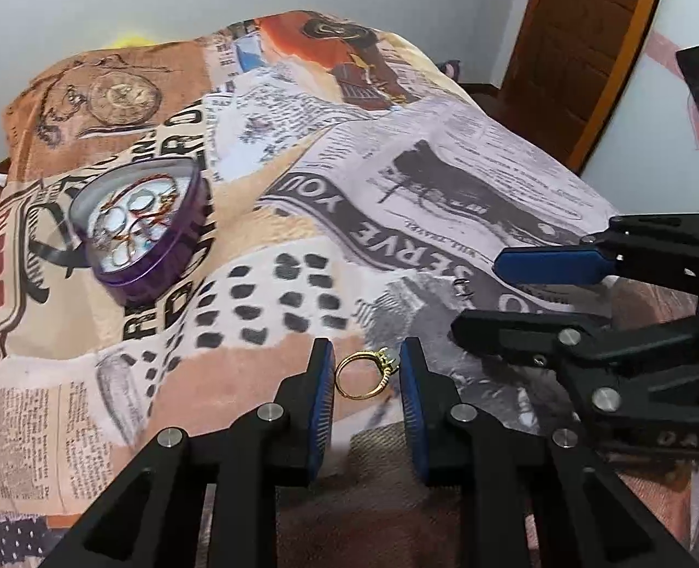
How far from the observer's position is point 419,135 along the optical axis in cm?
25.6

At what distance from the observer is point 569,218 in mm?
214

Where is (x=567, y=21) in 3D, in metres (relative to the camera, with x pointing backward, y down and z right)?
(-1.086, -1.398, 1.150)

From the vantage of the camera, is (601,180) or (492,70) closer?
(601,180)

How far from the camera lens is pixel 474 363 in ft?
0.397

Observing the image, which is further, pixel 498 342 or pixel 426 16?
pixel 426 16

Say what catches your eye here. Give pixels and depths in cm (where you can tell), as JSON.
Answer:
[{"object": "gold ring", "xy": [366, 375]}, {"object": "purple heart-shaped tin", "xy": [147, 235], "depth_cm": 16.9}]

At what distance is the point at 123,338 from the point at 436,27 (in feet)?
6.234

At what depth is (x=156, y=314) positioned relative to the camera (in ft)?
0.558

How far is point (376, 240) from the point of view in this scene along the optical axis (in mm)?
169

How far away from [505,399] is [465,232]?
100 millimetres

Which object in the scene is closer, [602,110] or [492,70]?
[602,110]

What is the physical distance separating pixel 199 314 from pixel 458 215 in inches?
5.96

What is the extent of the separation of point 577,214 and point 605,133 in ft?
3.460

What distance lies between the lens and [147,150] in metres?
0.240

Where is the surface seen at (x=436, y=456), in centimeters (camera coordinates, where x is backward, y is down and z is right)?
(-6.9, 4.0, 2.0)

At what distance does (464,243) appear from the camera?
0.169 m

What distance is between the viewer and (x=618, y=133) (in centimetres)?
78.4
